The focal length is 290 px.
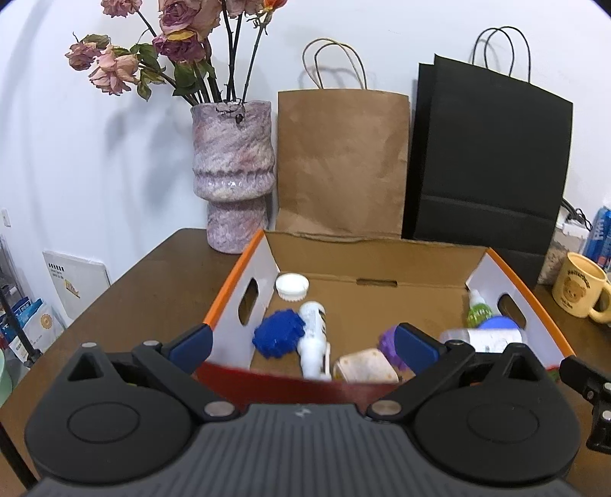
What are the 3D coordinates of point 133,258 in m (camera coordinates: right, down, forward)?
(-0.463, 0.008, 0.676)

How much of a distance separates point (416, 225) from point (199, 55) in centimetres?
37.5

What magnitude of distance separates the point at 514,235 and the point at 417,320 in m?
0.224

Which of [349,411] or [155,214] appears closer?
[349,411]

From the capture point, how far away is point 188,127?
0.494 m

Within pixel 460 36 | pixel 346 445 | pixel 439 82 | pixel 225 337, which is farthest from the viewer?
pixel 460 36

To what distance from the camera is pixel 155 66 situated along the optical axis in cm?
33.6

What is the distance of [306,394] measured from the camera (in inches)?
7.00

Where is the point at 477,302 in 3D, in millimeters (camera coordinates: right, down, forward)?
(222, 60, 314)

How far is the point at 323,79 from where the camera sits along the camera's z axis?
416 millimetres

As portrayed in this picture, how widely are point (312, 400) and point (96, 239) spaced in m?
0.806

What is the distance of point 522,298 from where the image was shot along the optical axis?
26.2 cm

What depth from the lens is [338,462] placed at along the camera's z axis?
4.3 cm

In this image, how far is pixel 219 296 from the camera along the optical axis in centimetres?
24.2

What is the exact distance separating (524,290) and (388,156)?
269 mm

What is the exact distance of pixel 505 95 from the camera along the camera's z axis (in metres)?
0.279

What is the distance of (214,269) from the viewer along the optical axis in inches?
16.73

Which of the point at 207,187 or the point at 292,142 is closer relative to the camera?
the point at 207,187

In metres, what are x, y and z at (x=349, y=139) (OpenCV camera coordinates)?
(0.068, -0.174, 0.399)

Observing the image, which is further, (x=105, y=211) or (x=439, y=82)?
(x=105, y=211)

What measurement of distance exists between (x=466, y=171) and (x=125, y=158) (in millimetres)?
686

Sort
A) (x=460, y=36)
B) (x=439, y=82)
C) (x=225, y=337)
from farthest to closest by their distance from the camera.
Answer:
(x=460, y=36) → (x=439, y=82) → (x=225, y=337)

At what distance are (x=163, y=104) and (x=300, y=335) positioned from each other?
527 millimetres
